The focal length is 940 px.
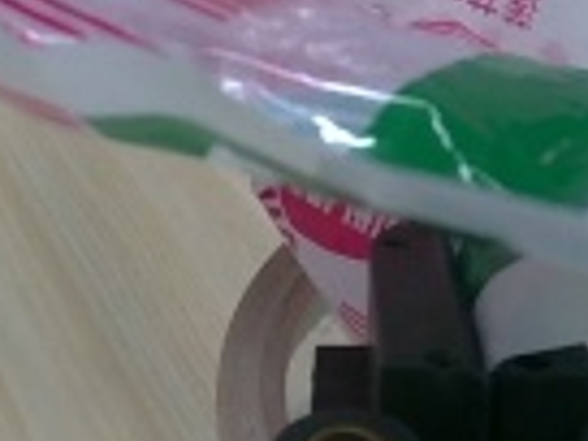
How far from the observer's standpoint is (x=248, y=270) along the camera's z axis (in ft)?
0.863

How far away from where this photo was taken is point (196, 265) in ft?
0.871

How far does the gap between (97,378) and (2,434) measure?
0.026 metres

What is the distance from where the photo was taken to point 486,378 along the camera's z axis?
79mm

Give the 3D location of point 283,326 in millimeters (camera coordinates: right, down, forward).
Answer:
(-1, 16, 141)

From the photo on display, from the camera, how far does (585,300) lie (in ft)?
0.271

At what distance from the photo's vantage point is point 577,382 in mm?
78

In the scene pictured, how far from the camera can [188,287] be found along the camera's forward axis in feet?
0.855

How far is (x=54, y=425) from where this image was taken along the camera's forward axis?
0.235 m

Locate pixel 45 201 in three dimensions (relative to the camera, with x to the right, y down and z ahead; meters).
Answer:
(-0.073, -0.006, 0.284)

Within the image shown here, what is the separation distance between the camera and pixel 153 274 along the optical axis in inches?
10.41

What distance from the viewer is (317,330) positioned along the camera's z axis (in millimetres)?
141

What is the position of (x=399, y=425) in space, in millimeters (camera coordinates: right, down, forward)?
(9, 17, 76)
